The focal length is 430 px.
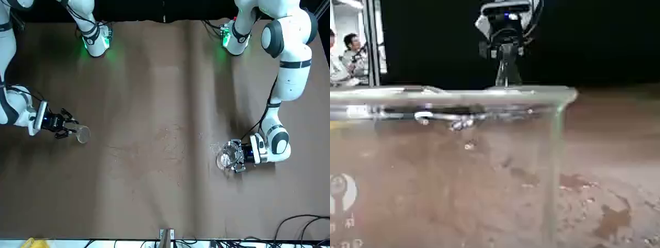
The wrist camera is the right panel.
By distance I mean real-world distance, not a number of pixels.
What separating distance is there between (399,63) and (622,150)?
1185mm

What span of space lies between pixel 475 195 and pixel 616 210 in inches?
13.14

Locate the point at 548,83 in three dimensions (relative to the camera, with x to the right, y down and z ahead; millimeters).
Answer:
(202, -151, 1715)

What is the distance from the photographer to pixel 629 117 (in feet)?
3.162

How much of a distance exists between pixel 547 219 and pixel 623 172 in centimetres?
44.1

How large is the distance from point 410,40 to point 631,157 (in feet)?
3.967

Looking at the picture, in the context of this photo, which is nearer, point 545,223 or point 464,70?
point 545,223

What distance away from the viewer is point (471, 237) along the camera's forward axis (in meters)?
0.126

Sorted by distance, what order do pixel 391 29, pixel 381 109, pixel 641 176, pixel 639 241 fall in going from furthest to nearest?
pixel 391 29 > pixel 641 176 > pixel 639 241 > pixel 381 109

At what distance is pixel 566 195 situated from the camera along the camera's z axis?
473 mm

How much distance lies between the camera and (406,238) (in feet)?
0.398

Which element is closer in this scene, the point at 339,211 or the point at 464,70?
the point at 339,211

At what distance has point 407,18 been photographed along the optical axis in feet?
5.369

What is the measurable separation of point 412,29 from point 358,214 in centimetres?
160.3

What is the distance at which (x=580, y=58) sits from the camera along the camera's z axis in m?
1.705

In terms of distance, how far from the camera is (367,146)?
112mm

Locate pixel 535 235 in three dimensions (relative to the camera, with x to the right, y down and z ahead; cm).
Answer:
(1.3, 3.5, 13.3)

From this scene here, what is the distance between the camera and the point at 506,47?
966 mm

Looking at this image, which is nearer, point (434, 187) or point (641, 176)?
point (434, 187)

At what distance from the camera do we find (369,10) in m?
1.592

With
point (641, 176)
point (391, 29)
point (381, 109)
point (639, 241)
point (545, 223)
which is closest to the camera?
point (381, 109)

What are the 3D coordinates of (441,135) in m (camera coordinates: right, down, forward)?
(-0.015, 0.003, 0.117)

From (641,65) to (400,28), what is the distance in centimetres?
92.0
